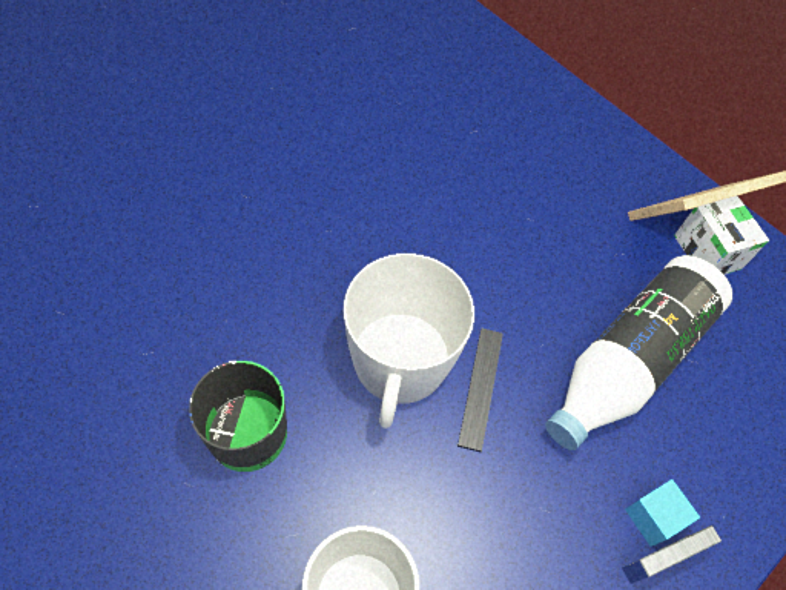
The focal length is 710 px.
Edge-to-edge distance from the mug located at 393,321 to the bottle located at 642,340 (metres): 0.084 m
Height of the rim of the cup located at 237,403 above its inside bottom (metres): 0.064 m
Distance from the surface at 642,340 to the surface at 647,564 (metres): 0.166 m
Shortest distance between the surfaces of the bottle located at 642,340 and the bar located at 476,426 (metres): 0.048 m
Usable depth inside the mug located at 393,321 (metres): 0.085 m
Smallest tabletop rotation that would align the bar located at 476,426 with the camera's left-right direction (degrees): 77 deg
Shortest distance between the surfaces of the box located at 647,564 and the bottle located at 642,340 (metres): 0.087 m
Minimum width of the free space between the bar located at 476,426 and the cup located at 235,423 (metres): 0.136 m
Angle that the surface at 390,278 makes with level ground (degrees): 86 deg
